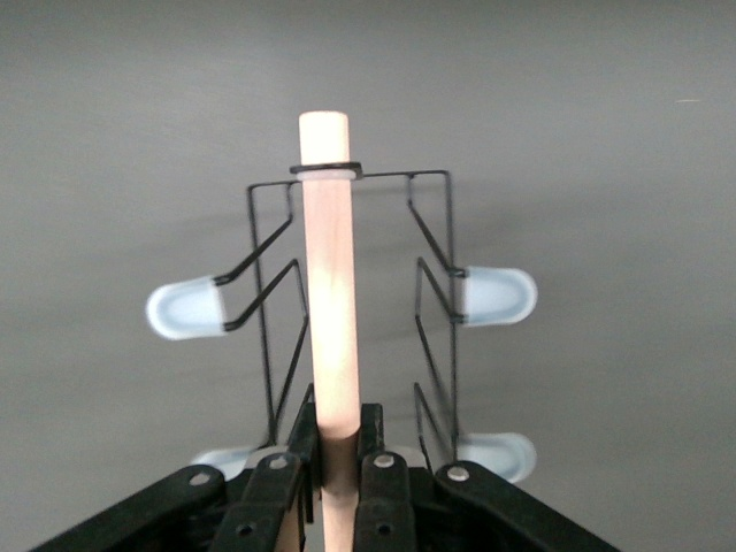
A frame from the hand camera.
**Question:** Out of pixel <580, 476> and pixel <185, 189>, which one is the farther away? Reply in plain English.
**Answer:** Pixel <580, 476> is the more distant one.

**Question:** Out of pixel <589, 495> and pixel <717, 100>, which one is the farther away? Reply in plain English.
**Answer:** Pixel <589, 495> is the more distant one.

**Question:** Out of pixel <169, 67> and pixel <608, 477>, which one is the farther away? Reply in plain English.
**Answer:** Pixel <608, 477> is the more distant one.

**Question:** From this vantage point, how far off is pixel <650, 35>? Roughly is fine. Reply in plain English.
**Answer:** Roughly 40 cm.

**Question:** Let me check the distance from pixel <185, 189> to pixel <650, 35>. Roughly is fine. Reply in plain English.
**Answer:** Just about 44 cm.

